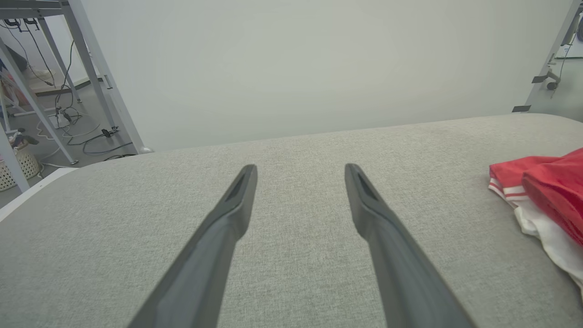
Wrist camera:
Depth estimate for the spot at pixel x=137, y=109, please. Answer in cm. 58.8 cm
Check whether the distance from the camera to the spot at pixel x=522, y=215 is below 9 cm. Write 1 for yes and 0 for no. 0
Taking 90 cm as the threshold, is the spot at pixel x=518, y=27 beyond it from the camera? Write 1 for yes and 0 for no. 0
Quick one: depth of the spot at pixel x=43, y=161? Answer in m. 1.089 m
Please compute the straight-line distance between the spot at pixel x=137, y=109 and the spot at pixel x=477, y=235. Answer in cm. 73.4 cm
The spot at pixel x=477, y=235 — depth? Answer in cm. 20.4 cm
